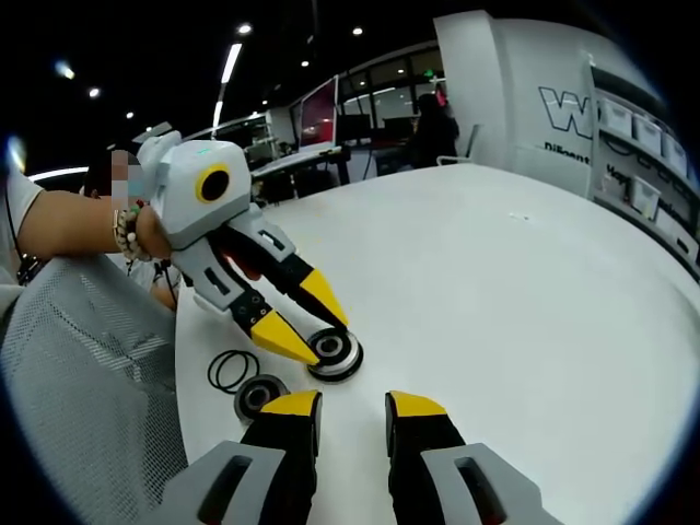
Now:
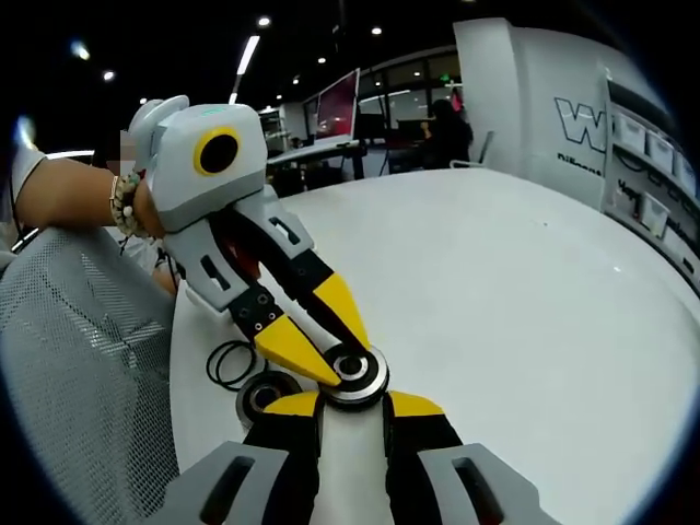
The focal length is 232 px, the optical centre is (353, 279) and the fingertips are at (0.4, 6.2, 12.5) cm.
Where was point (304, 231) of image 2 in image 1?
[287, 239]
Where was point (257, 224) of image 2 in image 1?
[248, 236]
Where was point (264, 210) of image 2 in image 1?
[252, 225]
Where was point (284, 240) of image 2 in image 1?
[272, 247]
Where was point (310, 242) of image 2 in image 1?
[292, 247]
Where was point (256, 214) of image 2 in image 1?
[246, 229]
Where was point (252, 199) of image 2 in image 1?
[242, 217]
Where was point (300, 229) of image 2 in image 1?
[283, 237]
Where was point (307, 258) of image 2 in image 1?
[292, 260]
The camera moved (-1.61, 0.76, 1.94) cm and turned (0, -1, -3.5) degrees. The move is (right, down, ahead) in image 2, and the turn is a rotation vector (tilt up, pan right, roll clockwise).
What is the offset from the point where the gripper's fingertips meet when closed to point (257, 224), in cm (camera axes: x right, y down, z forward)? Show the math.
In image 1: (248, 236)
Lens distortion: small
Corrected for the turn = (248, 236) rotated by (0, 1, 3.5) degrees = (256, 230)
Shift in y = 230 − 224 = 6 px, too small to triangulate
Depth ≈ 13.5 cm
Right of the camera ≈ -6.0 cm
Down from the camera ≈ -3.4 cm
Offset = (right, down, depth) − fingertips = (-6.0, -3.4, 13.5) − (0.4, 6.2, 12.5) = (-6.4, -9.6, 1.0) cm
Between the fingers? no
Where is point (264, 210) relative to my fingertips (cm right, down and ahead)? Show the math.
In image 1: (252, 225)
Lens distortion: too large to triangulate
Depth ≈ 14.1 cm
Right of the camera ≈ -5.9 cm
Down from the camera ≈ -4.6 cm
Offset = (right, down, depth) − fingertips = (-5.9, -4.6, 14.1) − (0.4, 6.2, 12.5) = (-6.3, -10.8, 1.6) cm
Between the fingers? no
